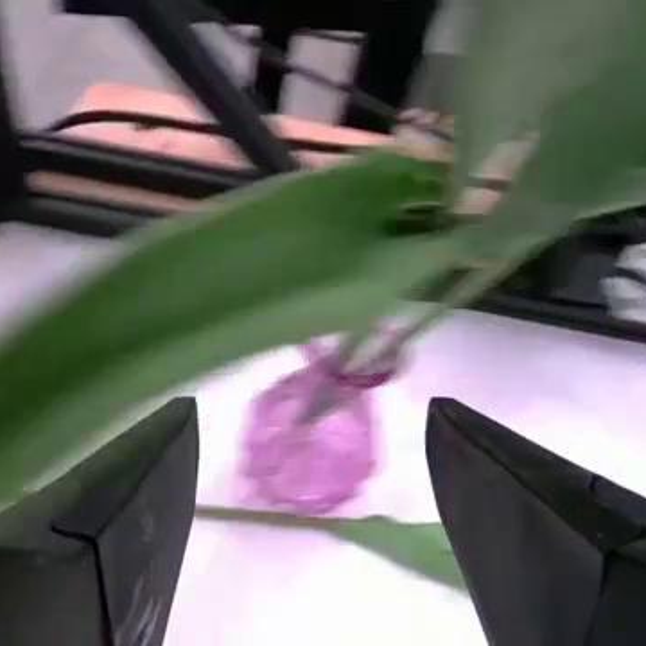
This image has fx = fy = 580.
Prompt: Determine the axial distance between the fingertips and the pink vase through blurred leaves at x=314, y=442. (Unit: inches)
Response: approximately 4.5 in

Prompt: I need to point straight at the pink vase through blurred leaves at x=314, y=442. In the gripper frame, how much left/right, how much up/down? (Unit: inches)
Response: right by 0.5 in / down by 2.9 in

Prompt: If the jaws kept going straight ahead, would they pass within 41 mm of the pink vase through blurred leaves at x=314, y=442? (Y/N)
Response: N

